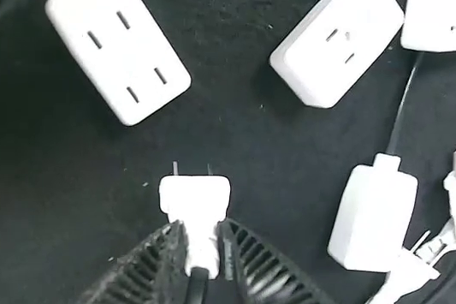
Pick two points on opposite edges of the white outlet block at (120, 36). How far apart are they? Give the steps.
Physical size ~ 3.0 cm
Edges: (80, 64), (151, 16)
Apparent size = sqrt((151 - 80)**2 + (64 - 16)**2) = 86 px
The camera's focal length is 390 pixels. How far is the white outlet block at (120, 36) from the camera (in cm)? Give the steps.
Depth = focal length * physical size / apparent size = 390 * 3.0 / 86 = 13.6 cm
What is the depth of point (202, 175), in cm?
17.6
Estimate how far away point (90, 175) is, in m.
0.16
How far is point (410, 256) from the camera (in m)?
0.21
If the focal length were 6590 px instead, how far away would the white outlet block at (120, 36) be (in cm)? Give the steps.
Depth = focal length * physical size / apparent size = 6590 * 3.0 / 86 = 229.9 cm
